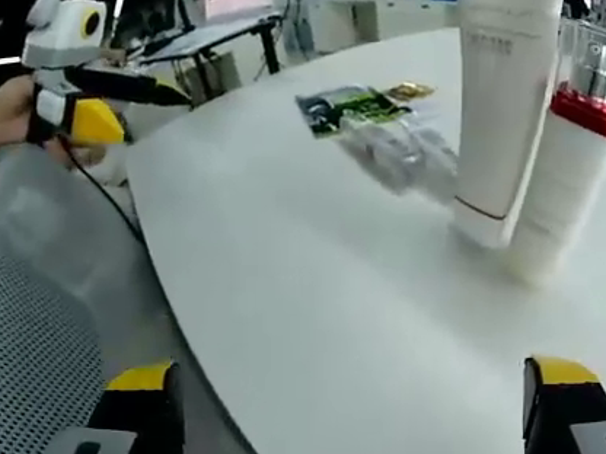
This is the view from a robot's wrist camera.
### From the camera's point of view, how much farther is the surface at (503,243) than the white bottle at (571,163)? Use a full sentence.
Along the optical axis, the surface at (503,243) is offset behind the white bottle at (571,163) by 0.090 m.

### Which is the closer of the two, the tall white tube at (504,82) or the round white table at (329,317)? Use a full sentence.
Looking at the tall white tube at (504,82) and the round white table at (329,317), the camera sits closer to the tall white tube.

### Check: the surface at (592,258) nearer than 0.3 m to camera?
Yep

### Distance from the white bottle at (571,163) to the tall white tube at (504,82)? Use a full sentence.
From the tall white tube at (504,82) to the white bottle at (571,163) it is 0.054 m.

### How far does the camera sit from the surface at (421,381)? Use a full sentence.
The surface at (421,381) appears at a camera distance of 0.146 m.

### Find the distance between the surface at (410,384) and the camera. Use a full sentence.
The distance between the lens and the surface at (410,384) is 0.146 m.

